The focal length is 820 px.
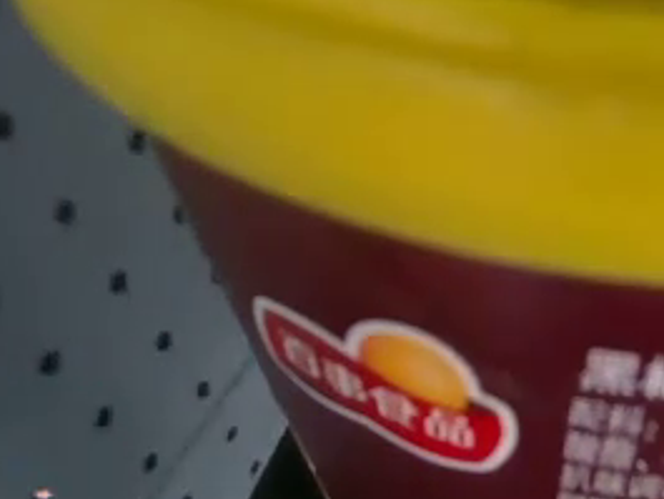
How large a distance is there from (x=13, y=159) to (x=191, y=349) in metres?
0.078

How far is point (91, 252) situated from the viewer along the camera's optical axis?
20.3cm

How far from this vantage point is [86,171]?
0.197 meters

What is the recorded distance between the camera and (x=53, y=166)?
190mm

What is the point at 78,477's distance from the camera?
21.5 cm

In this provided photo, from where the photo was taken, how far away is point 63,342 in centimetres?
20.1

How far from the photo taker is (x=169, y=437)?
23.9 centimetres

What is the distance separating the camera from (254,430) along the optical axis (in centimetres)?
27.4

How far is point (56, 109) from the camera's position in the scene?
0.188 m

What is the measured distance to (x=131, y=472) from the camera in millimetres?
230

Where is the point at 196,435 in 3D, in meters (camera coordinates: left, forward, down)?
(0.039, 0.250, 0.055)

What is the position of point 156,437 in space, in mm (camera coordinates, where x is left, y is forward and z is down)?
(47, 235, 52)

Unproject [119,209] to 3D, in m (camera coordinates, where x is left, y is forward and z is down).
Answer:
(0.049, 0.207, -0.009)
